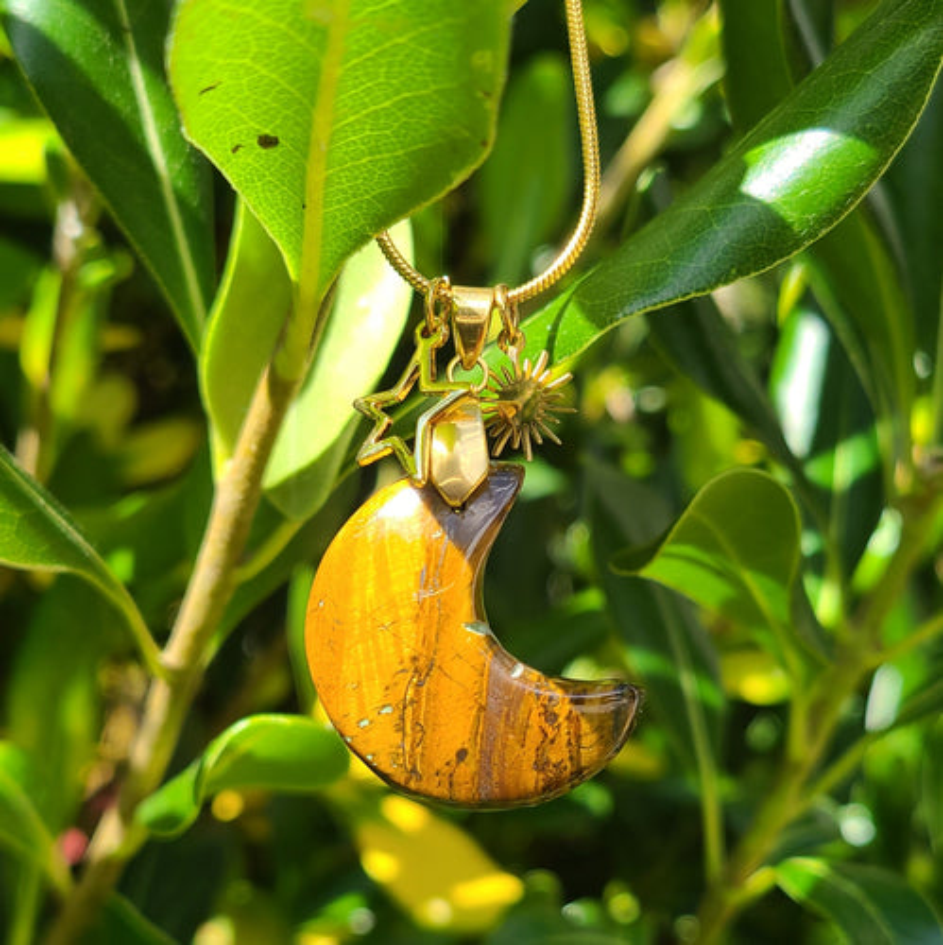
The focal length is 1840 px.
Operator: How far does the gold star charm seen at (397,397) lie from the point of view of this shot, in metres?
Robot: 0.162 metres.
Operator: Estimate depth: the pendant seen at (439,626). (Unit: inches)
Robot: 6.0 inches.
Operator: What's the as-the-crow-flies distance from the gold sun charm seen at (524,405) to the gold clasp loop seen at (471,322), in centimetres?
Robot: 0.9 centimetres.
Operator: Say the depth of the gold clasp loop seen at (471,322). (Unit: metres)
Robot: 0.162 metres.
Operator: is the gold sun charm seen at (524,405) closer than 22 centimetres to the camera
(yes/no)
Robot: Yes.
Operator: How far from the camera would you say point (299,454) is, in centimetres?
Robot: 16.9 centimetres.
